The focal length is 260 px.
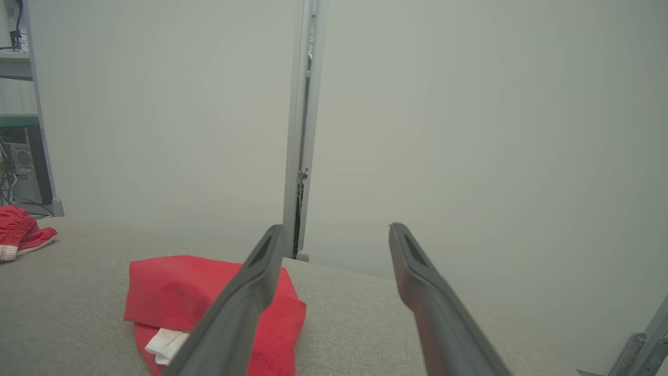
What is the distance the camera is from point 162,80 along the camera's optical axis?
71.2 cm

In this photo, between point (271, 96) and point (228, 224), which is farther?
point (228, 224)

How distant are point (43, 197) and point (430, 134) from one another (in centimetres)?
175.4

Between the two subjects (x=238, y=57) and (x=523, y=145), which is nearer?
(x=523, y=145)

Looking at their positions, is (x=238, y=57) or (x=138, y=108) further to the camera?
(x=138, y=108)

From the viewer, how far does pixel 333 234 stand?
0.742m

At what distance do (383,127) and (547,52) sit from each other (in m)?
0.368

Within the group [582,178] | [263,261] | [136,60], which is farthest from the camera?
[136,60]

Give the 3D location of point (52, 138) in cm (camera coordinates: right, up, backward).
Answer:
(-98.0, 24.2, -85.6)

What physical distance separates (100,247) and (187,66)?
521 millimetres

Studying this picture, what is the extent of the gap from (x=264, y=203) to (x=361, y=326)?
0.515 metres

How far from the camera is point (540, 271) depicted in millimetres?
638

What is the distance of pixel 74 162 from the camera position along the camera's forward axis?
865 mm

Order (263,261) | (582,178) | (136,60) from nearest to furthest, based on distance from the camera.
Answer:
(263,261) < (582,178) < (136,60)

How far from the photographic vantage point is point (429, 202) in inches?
25.86

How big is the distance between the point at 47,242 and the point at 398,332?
56.8 centimetres

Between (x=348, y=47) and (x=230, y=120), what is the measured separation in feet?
1.185

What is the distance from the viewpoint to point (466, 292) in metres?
0.696

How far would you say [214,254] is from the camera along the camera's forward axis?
45.7 centimetres

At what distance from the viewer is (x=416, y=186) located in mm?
653

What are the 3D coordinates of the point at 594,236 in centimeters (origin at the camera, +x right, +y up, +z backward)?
(61.4, -6.8, -58.8)

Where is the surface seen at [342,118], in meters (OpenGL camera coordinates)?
(0.021, 0.224, -0.650)

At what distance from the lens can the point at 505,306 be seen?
0.682m
